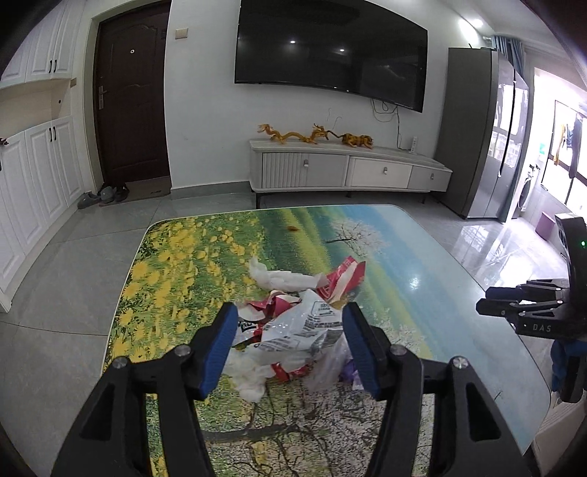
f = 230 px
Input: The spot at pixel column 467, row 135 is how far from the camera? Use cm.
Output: 139.5
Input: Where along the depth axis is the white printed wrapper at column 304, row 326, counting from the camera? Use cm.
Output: 19.4
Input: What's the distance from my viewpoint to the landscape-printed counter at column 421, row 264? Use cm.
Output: 34.6
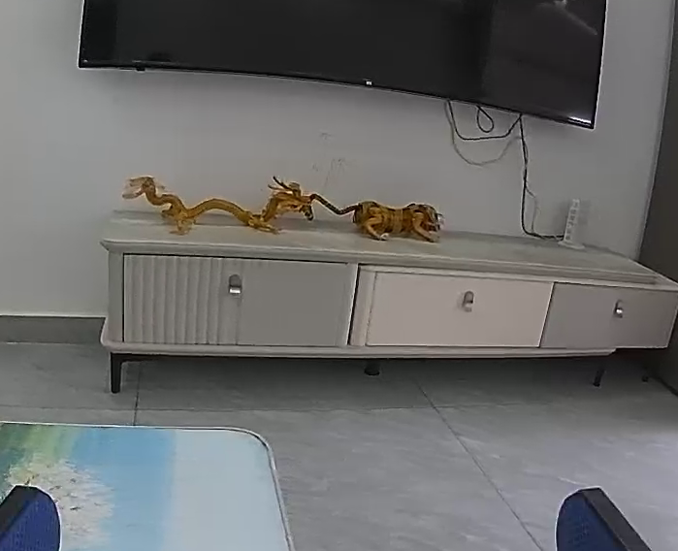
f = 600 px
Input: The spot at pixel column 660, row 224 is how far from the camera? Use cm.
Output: 200.3
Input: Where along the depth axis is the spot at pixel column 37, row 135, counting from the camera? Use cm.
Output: 148.6
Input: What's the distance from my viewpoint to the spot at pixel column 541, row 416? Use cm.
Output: 161.9
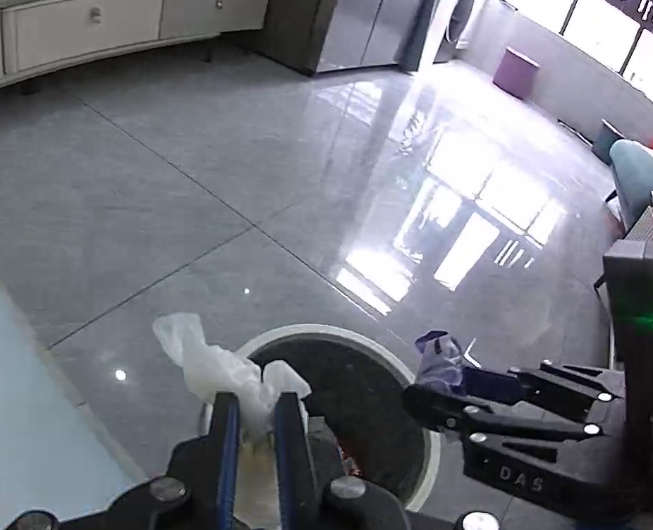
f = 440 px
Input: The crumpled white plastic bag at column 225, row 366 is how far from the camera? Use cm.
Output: 13.4
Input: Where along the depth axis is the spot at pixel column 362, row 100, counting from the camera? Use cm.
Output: 184.6
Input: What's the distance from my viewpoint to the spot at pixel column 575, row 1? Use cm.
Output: 276.8
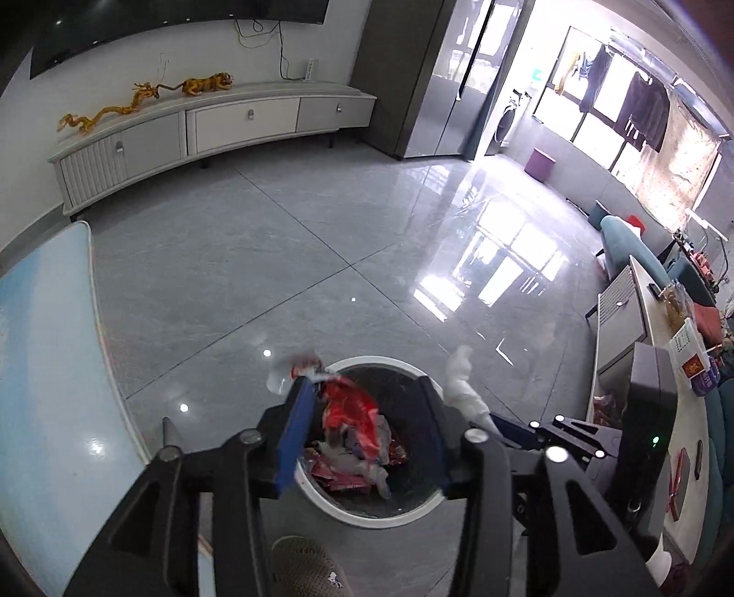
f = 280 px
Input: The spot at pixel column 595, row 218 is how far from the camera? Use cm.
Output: 237.0
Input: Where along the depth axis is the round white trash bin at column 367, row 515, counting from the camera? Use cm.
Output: 29.0
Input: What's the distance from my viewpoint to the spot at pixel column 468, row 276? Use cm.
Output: 106.8
